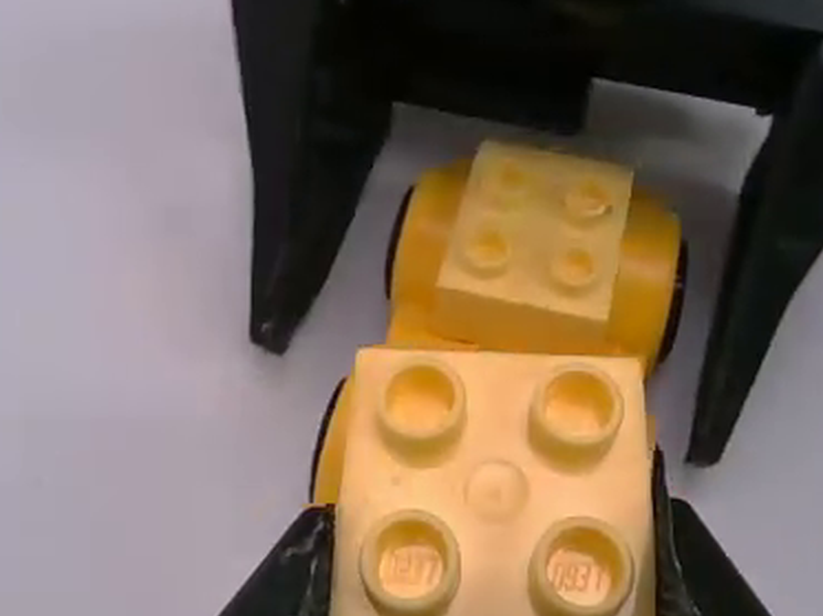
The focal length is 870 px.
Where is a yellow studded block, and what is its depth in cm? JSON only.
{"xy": [519, 502], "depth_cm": 8.8}
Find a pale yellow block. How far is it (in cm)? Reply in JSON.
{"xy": [528, 266], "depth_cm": 15.8}
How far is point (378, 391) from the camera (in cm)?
9.3
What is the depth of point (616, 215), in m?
0.166
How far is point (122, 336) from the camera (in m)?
0.192
